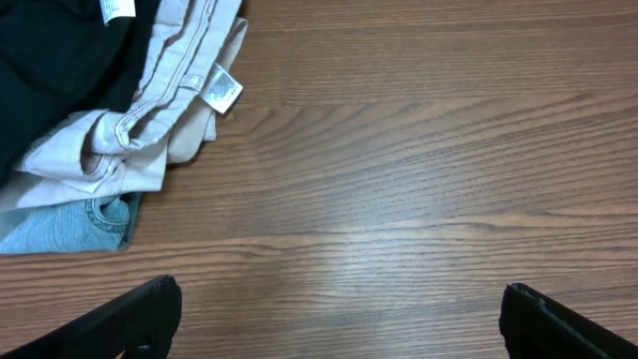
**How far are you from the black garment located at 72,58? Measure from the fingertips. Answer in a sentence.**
It's 26.3 centimeters.

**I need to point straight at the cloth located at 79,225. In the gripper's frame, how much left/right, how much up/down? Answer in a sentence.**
The gripper should go 19.8 centimeters to the left and 7.8 centimeters down.

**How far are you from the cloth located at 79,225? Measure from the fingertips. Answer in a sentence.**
It's 25.7 centimeters.

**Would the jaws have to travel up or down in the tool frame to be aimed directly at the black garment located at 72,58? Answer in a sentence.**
The gripper should go up.

